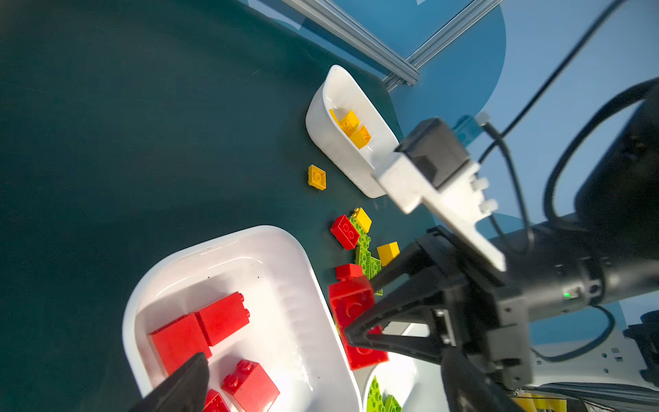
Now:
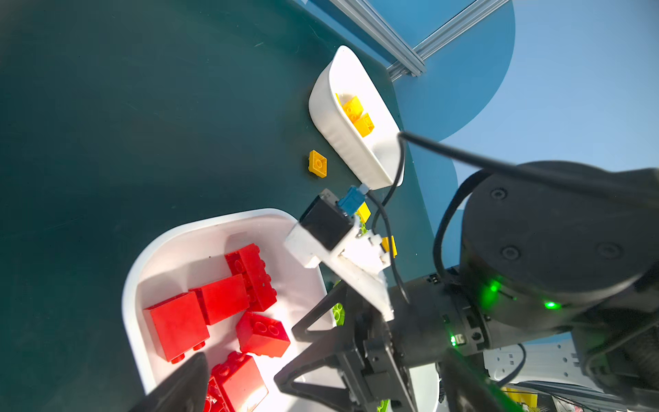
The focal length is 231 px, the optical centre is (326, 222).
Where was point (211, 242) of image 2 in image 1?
[210, 263]
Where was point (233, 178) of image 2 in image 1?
[232, 199]
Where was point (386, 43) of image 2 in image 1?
[379, 57]
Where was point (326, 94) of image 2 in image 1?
[321, 111]
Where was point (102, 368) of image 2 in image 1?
[107, 393]
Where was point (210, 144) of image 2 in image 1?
[209, 169]
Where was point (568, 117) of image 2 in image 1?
[571, 111]
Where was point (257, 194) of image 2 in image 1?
[257, 213]
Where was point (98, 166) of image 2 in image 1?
[103, 198]
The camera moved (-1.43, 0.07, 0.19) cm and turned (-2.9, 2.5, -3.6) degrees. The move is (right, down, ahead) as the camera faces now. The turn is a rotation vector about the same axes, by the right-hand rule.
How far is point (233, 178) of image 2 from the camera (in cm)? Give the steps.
Match in image 1: (232, 199)
Lens distortion: small
Without the rotation = (232, 199) rotated by (2.9, -2.5, 3.6) degrees = (221, 180)
Shift in x = 221 − 233 = -12 px
Pixels from centre = 221 − 326 = -105 px
Depth = (focal length × move right − pixels from centre × move ahead) / shift = (231 × (-1.43) − (-105) × 0.19) / (-12) = (-330.33 − (-19.95)) / (-12) = -310.38 / (-12) = 25.9 cm
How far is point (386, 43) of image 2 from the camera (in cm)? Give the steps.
Match in image 1: (379, 57)
Lens distortion: small, but non-square pixels can throw off triangulation
Depth ≈ 56.9 cm
